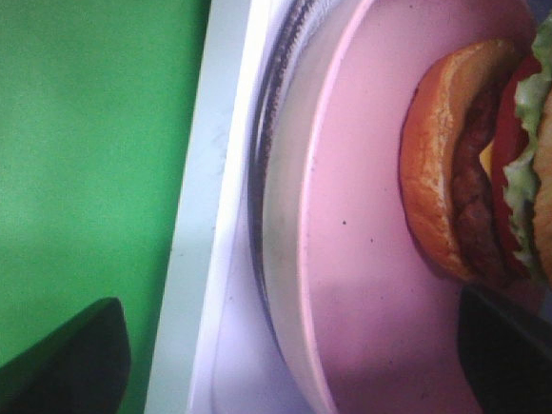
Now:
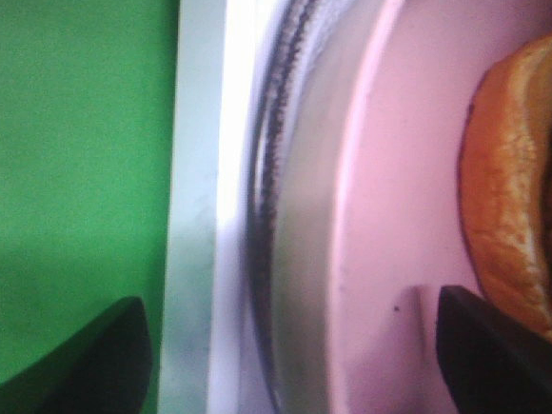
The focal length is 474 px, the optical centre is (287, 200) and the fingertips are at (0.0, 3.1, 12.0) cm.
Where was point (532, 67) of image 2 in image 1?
[459, 63]
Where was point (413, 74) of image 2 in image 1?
[374, 59]
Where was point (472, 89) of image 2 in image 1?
[419, 78]
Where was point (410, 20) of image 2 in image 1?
[379, 20]
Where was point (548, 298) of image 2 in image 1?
[451, 227]
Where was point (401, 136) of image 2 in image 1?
[360, 101]
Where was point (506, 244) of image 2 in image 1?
[426, 186]
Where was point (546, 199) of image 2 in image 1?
[455, 156]
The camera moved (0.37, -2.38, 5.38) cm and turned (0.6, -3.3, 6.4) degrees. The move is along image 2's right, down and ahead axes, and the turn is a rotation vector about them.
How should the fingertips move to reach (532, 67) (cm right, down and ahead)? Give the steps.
In image 1: (459, 63)
Lens distortion: small
Corrected for the turn = (459, 63) rotated by (-0.6, 3.3, -6.4) degrees = (473, 45)
Shift in x = 473 - 532 = -59 px
Pixels from centre = 473 - 287 = 186 px
Depth = (focal length · move right - pixels from centre · move ahead) / shift = (474 · 0.37 - 186 · 5.38) / (-59) = (175.38 - 1000.68) / (-59) = -825.3 / (-59) = 14.0 cm
Right of the camera = (x - centre x) · depth / focal length = (532 - 287) · 14.0 / 474 = 7.2 cm
Down from the camera = (y - centre y) · depth / focal length = (67 - 200) · 14.0 / 474 = -3.9 cm
Offset = (right, down, depth) - fingertips = (7.2, -3.9, 14.0) - (0.0, 3.1, 12.0) = (7.2, -7.0, 2.0) cm
Would the fingertips close on that exact spot? no
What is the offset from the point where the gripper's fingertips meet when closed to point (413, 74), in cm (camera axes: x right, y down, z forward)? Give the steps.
In image 1: (374, 59)
Lens distortion: small
Corrected for the turn = (374, 59) rotated by (-0.6, 3.3, -6.4) degrees = (386, 52)
Shift in x = 386 - 413 = -27 px
Pixels from centre = 386 - 287 = 99 px
Depth = (focal length · move right - pixels from centre · move ahead) / shift = (474 · 0.37 - 99 · 5.38) / (-27) = (175.38 - 532.62) / (-27) = -357.24 / (-27) = 13.2 cm
Right of the camera = (x - centre x) · depth / focal length = (413 - 287) · 13.2 / 474 = 3.5 cm
Down from the camera = (y - centre y) · depth / focal length = (74 - 200) · 13.2 / 474 = -3.5 cm
Offset = (right, down, depth) - fingertips = (3.5, -3.5, 13.2) - (0.0, 3.1, 12.0) = (3.5, -6.6, 1.2) cm
Would the fingertips close on that exact spot? no
